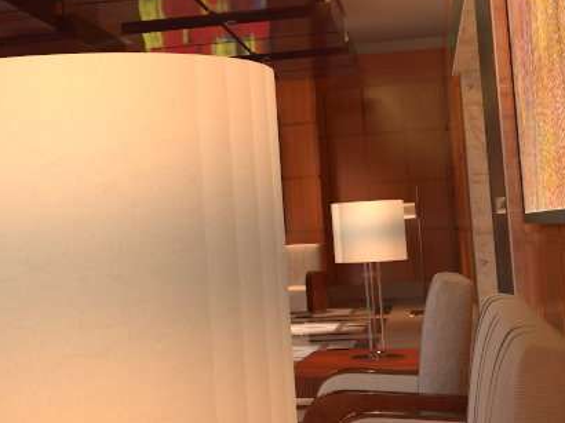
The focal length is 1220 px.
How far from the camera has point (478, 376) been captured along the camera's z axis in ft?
9.86

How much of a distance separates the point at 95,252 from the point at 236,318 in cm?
11

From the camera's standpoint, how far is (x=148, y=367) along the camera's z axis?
30.8 inches

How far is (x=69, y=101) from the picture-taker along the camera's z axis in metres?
0.77

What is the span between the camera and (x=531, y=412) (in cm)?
215

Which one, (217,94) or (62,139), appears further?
(217,94)

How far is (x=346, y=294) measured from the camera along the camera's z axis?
2034 cm

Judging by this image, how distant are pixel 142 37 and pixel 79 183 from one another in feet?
40.0

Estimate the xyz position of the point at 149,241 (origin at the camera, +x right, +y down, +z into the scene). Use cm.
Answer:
(-9, 2, 79)

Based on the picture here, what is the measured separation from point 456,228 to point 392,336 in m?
6.54

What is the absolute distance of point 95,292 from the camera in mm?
769

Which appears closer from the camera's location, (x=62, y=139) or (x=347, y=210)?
(x=62, y=139)

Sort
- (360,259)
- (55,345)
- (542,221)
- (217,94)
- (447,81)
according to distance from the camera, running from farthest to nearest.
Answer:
(447,81)
(360,259)
(542,221)
(217,94)
(55,345)

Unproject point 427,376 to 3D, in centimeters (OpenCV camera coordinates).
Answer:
(49, 56, 433)

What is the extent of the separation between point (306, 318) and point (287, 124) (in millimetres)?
3295

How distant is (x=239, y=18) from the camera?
1236 centimetres

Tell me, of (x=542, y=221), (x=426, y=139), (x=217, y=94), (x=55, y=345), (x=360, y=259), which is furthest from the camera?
(x=426, y=139)

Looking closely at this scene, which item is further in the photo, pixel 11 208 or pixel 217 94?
pixel 217 94

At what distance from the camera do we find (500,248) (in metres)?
6.70

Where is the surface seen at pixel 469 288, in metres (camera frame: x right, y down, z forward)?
(0.63, 0.26, 4.29)

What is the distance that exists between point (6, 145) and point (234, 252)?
0.17m

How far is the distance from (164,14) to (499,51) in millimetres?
5958

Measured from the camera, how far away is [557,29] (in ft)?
10.8
